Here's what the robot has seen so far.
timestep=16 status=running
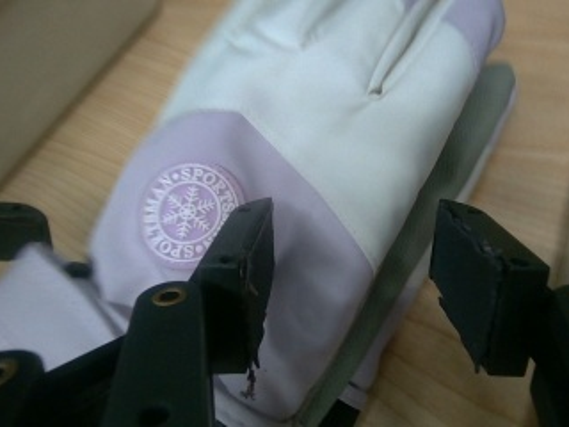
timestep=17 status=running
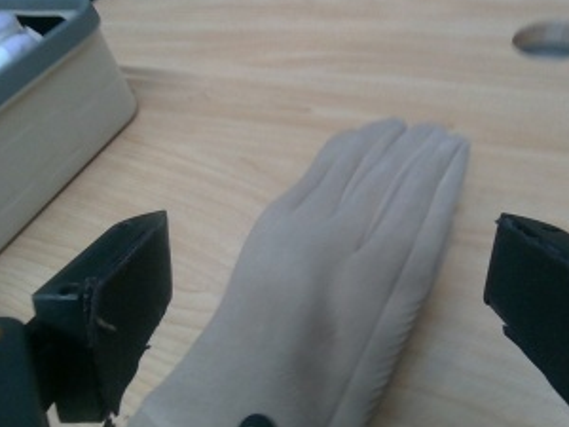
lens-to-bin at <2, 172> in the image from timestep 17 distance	259 mm.
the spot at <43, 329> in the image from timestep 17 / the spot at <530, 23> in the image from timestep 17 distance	360 mm.
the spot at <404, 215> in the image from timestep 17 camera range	195 mm.
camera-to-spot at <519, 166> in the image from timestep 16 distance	149 mm.
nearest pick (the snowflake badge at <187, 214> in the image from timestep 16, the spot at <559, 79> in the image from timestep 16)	The snowflake badge at <187, 214> in the image from timestep 16.
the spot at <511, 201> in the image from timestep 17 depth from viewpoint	209 mm.
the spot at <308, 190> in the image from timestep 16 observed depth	99 mm.
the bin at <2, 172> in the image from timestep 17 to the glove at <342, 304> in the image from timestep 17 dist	228 mm.
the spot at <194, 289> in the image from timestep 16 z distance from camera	70 mm.
